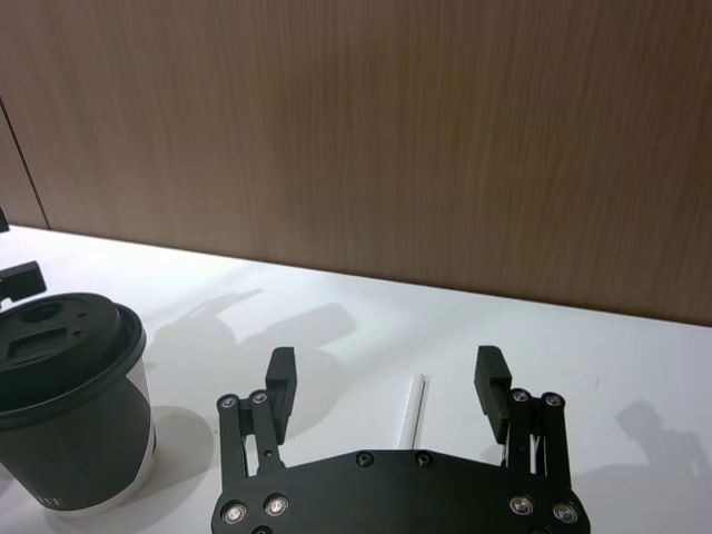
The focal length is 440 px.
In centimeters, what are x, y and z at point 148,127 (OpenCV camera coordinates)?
(-22.7, -15.1, 47.0)

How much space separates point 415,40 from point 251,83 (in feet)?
0.521

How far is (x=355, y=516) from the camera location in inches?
3.99

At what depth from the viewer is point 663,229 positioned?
35.3 centimetres

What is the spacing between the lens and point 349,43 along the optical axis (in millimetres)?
367

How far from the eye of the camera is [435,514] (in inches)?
3.98

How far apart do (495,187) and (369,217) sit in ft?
0.403

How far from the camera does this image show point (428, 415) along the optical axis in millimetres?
299

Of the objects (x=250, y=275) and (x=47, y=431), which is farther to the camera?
(x=250, y=275)

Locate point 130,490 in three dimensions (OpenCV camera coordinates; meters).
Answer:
(-0.129, 0.127, 0.246)

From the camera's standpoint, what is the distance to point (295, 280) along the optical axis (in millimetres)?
463

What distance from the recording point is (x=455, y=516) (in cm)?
10.0

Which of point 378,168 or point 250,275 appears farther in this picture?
point 250,275

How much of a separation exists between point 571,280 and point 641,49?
0.626 ft

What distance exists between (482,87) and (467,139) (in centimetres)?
4.3

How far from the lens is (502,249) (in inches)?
16.02

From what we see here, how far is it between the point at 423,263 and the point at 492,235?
7.3 cm

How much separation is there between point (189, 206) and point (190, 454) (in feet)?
1.014

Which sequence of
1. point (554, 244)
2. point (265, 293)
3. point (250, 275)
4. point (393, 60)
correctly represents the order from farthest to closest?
point (250, 275) → point (265, 293) → point (554, 244) → point (393, 60)

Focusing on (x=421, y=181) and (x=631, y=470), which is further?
(x=421, y=181)

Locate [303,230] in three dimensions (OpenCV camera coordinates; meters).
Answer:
(-0.059, -0.039, 0.469)

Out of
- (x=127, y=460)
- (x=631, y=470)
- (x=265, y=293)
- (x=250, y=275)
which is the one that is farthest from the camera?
(x=250, y=275)

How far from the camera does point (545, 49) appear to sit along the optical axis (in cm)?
32.3
